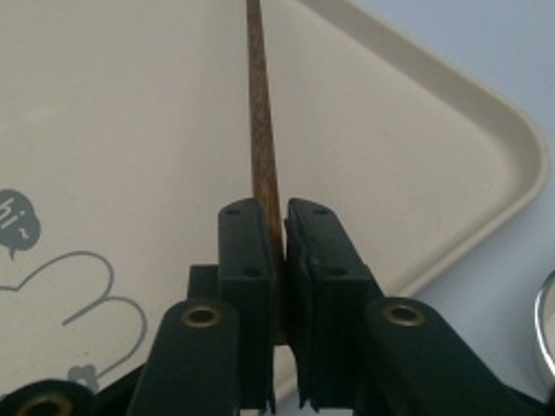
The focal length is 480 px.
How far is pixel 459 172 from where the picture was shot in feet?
0.630

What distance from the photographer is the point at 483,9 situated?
25.6cm

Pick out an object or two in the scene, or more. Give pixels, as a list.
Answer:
- dark chopstick [263,133]

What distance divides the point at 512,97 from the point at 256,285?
0.619ft

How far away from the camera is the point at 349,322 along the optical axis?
0.257 ft

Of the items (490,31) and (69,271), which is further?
(490,31)

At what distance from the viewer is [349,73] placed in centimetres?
22.2

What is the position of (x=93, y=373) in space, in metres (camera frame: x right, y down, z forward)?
(-0.058, 0.052, 0.145)

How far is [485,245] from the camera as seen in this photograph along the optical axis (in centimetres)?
17.8

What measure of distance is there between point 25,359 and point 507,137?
19.4 cm

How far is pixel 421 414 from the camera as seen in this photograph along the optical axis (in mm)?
55

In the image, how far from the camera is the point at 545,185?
193 mm

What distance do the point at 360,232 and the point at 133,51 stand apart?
14.3 cm

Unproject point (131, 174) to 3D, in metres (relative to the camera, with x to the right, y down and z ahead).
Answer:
(-0.059, -0.013, 0.188)

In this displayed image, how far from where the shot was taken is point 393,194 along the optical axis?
186 millimetres

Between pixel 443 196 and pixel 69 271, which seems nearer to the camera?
pixel 69 271

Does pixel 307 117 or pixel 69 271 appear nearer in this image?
pixel 69 271

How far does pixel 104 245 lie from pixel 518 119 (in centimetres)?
16.4
